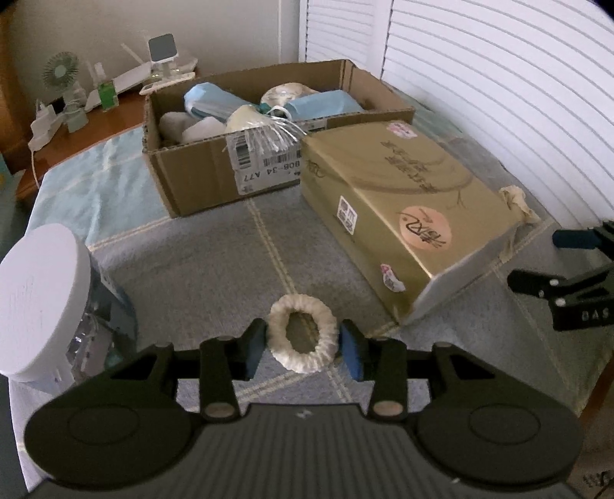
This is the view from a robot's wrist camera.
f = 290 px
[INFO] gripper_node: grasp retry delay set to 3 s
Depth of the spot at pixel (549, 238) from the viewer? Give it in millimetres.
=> 214 millimetres
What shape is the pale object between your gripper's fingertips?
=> It is an oval ring with a hole in the middle.
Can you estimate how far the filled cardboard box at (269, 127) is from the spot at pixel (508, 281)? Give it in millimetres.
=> 212 millimetres
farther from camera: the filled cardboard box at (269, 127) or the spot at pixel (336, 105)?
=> the spot at pixel (336, 105)
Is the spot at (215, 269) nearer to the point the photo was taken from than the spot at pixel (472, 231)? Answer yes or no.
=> no
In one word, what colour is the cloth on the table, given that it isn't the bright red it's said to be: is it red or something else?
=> Grey
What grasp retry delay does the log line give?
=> 3 s
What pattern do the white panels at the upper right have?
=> They have evenly spaced horizontal slats.
